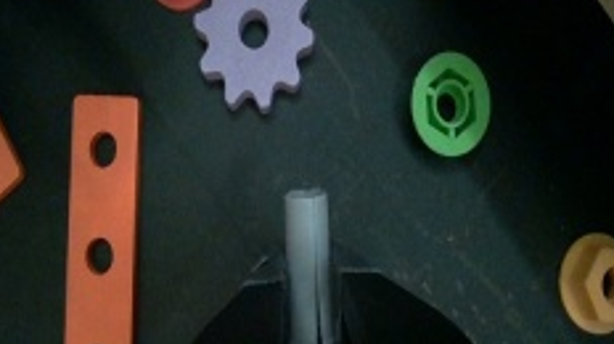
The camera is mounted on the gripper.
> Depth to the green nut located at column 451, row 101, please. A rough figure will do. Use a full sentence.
The distance between the lens and the green nut located at column 451, row 101 is 19 cm.
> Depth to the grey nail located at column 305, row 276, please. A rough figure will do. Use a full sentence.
The distance between the lens and the grey nail located at column 305, row 276 is 12 cm.
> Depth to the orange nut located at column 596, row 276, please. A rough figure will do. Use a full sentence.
The distance between the lens and the orange nut located at column 596, row 276 is 18 cm.
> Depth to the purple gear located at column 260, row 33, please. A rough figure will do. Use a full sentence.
The distance between the lens and the purple gear located at column 260, row 33 is 21 cm.
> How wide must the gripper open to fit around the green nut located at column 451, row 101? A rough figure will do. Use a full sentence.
The true width of the green nut located at column 451, row 101 is 4 cm.
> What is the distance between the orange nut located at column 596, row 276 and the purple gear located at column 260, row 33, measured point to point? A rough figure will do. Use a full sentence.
As the crow flies, the orange nut located at column 596, row 276 to the purple gear located at column 260, row 33 is 17 cm.
